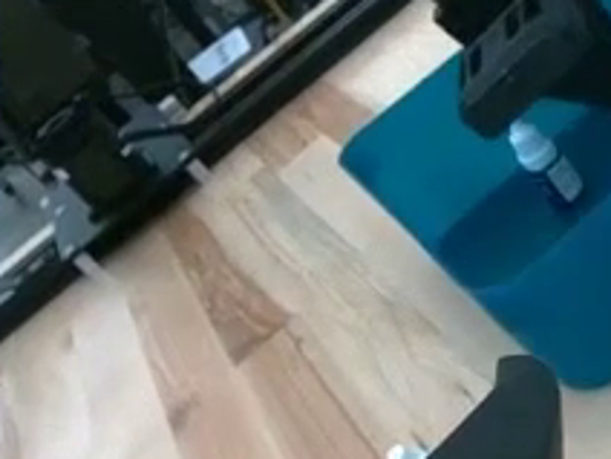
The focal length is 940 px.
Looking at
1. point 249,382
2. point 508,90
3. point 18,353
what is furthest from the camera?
point 18,353

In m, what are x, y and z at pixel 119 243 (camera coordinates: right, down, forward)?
(-0.135, 0.011, 0.773)

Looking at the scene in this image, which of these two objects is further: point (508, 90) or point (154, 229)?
point (154, 229)

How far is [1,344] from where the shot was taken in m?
0.771

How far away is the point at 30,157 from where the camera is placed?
75.0 centimetres

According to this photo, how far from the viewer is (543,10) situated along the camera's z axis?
0.334 meters

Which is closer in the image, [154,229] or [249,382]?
[249,382]

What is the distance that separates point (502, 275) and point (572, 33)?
13.0 cm

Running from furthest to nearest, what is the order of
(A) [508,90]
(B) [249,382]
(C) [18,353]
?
1. (C) [18,353]
2. (B) [249,382]
3. (A) [508,90]

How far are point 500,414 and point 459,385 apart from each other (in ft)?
0.981

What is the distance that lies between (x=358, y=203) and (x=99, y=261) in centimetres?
28.2

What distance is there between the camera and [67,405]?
611 millimetres

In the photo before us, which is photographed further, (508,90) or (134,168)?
(134,168)

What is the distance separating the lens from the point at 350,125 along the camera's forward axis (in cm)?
65.8

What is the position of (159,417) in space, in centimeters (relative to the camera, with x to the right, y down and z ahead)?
(-7.2, 9.9, 52.6)

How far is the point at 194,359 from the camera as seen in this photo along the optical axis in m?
0.548

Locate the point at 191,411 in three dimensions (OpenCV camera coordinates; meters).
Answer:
(-0.055, 0.093, 0.508)

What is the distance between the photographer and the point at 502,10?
0.373m

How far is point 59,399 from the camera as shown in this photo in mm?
627

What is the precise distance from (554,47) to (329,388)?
7.71 inches

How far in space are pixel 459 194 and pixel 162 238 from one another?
31.5 centimetres

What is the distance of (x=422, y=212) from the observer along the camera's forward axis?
1.522 ft

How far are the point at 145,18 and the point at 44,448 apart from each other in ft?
2.741
